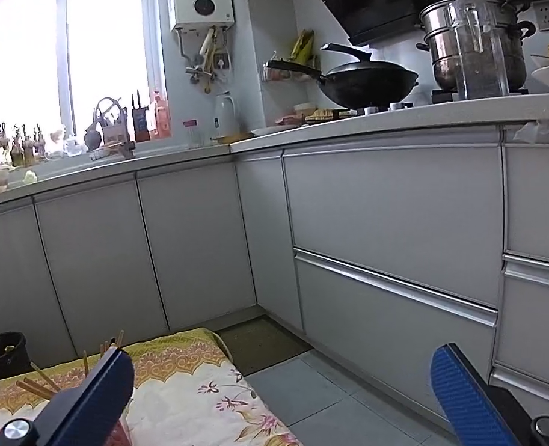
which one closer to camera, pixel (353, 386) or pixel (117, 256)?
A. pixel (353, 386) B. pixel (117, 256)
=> A. pixel (353, 386)
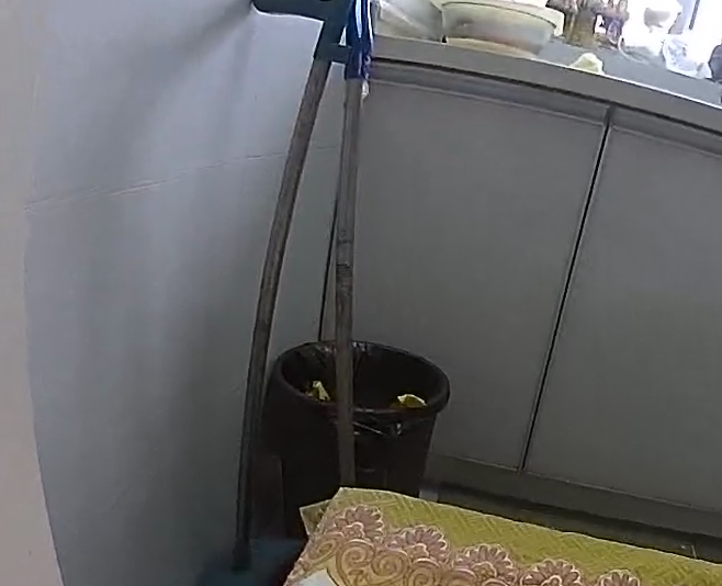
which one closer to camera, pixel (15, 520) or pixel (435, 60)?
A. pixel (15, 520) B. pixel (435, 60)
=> A. pixel (15, 520)
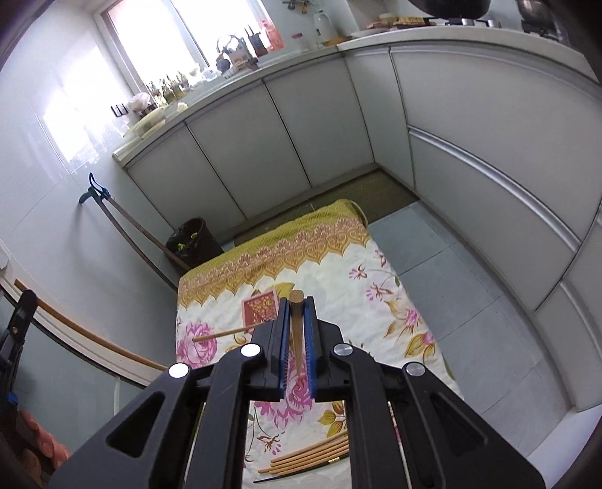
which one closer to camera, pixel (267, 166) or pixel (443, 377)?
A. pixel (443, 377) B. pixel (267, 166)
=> A. pixel (443, 377)
